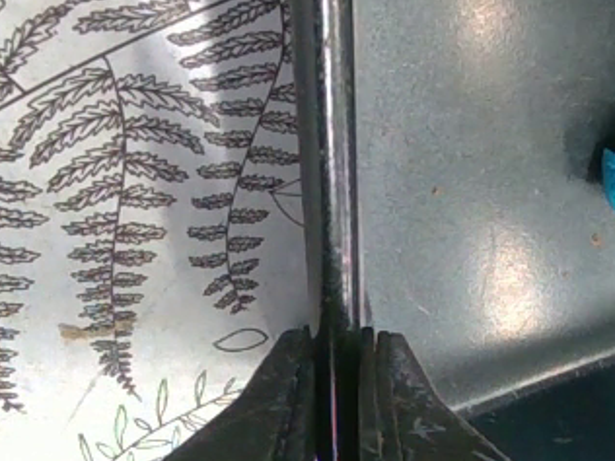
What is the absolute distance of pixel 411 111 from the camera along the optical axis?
0.445ft

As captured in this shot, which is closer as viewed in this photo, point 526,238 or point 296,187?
point 296,187

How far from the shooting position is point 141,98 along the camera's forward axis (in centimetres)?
11.9

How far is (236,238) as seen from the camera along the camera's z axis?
13.6cm

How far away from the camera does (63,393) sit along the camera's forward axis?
13.7cm

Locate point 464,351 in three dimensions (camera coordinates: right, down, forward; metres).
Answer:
(0.032, 0.024, 0.166)

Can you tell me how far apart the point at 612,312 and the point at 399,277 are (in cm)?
5.8

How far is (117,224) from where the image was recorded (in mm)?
127

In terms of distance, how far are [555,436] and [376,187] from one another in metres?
0.07

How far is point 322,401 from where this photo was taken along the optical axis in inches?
4.14

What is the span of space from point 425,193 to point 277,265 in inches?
1.12

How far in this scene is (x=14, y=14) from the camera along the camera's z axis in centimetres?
10.8

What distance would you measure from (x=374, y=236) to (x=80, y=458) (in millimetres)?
63

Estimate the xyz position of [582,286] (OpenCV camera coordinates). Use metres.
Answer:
(0.058, 0.012, 0.171)

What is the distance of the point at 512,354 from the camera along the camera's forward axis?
0.566 ft

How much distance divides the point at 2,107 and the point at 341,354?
5.8 cm

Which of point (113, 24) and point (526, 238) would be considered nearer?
point (113, 24)

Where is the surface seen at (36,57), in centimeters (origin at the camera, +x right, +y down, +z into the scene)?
(-3.5, -2.3, 11.2)

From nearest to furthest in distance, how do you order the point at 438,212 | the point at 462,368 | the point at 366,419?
the point at 366,419 → the point at 438,212 → the point at 462,368

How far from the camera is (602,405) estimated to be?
0.575ft

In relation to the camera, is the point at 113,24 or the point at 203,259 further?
the point at 203,259

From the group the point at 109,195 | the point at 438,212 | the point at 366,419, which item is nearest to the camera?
the point at 366,419
